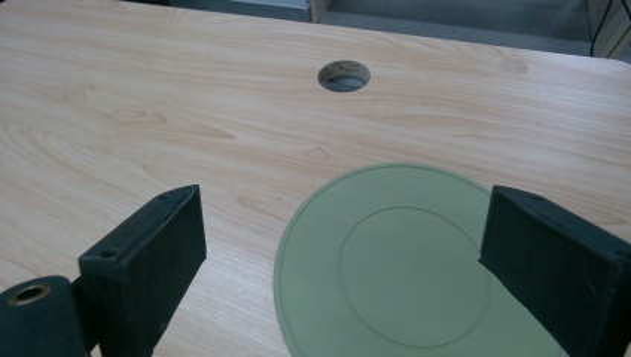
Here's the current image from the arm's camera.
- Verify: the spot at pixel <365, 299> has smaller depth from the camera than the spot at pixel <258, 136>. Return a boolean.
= true
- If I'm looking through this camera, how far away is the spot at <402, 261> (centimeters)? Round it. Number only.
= 19
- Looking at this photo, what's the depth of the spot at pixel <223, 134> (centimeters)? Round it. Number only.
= 27
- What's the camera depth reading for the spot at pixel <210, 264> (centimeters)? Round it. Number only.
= 20
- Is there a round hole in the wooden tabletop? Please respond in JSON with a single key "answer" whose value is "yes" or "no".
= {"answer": "yes"}
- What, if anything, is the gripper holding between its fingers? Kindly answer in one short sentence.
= The gripper is not holding anything.
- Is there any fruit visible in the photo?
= No, there is no fruit visible in the photo.
